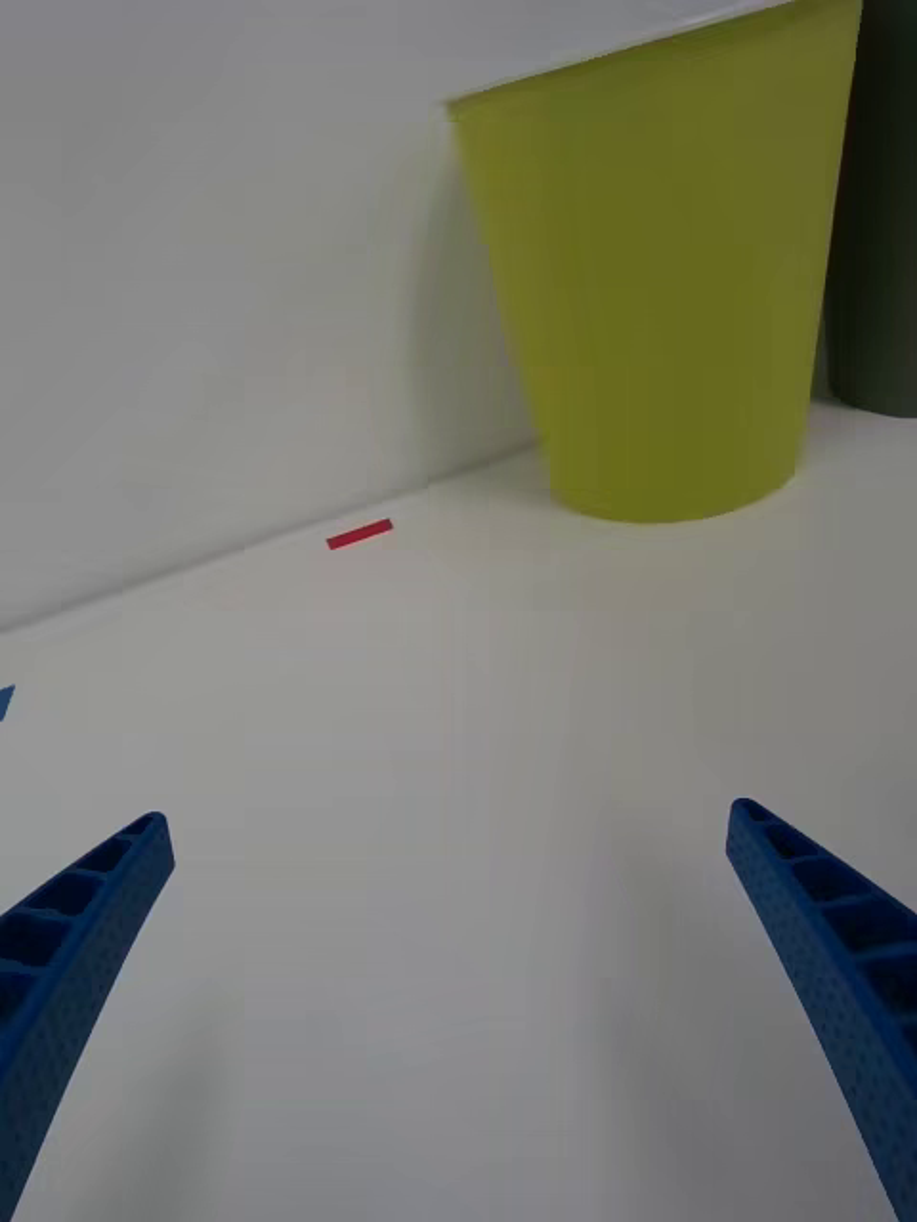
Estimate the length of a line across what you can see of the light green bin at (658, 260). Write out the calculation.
Actual span ≈ 22.8 cm
Edge pixels: (651, 45), (766, 490)
Span in the image = √((766 − 651)² + (490 − 45)²) = 460 px
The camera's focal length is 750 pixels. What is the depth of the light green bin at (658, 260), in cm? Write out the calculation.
Depth = focal length × actual span / span in the image = 750 × 22.8 / 460 = 37.2 cm
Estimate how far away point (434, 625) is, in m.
0.400
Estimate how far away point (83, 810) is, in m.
0.340
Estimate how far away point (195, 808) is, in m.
0.323
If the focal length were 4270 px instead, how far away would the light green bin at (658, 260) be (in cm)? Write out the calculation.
Depth = focal length × actual span / span in the image = 4270 × 22.8 / 460 = 211.6 cm
